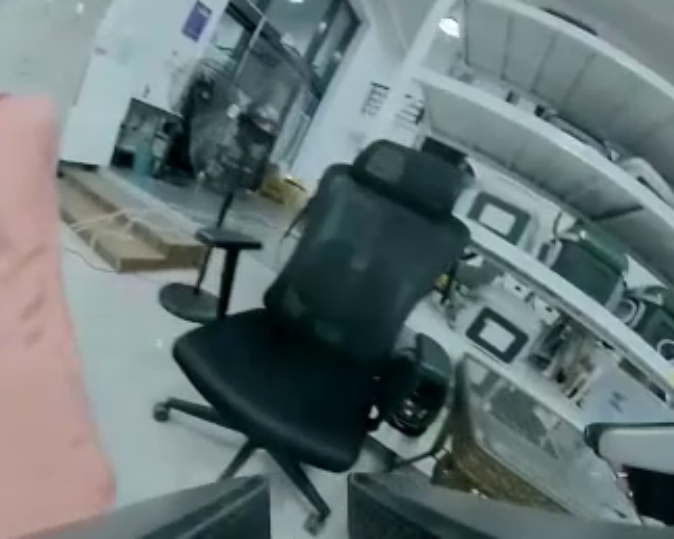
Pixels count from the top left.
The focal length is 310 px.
The distance between the lens and point x=123, y=217 is 1.98 m.
Measured from the camera, point x=494, y=288 is 1.17 m away.
In this photo, of point x=510, y=157 and point x=327, y=431, the more distant one is point x=510, y=157.
